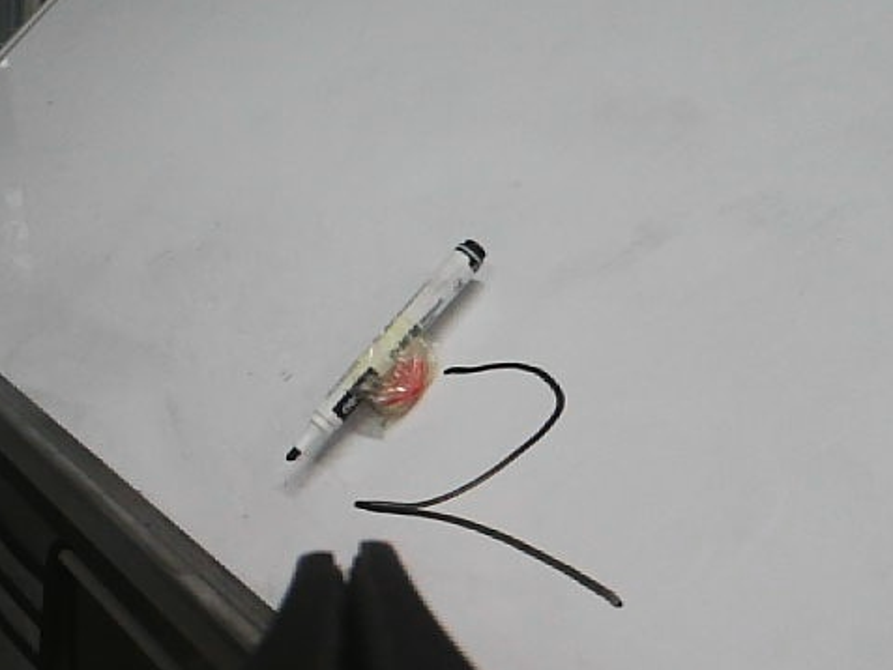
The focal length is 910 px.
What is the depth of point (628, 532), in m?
0.354
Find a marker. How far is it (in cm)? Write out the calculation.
Location: (461, 264)
Edge pixels: (289, 459), (480, 245)
Size in the image = √((480 - 289)² + (459 - 245)²) = 287 px
Real size ≈ 13.9 cm
Depth = focal length · real size / size in the image = 910 · 13.9 / 287 = 44.1 cm
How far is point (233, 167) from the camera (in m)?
0.616
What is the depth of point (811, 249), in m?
0.383
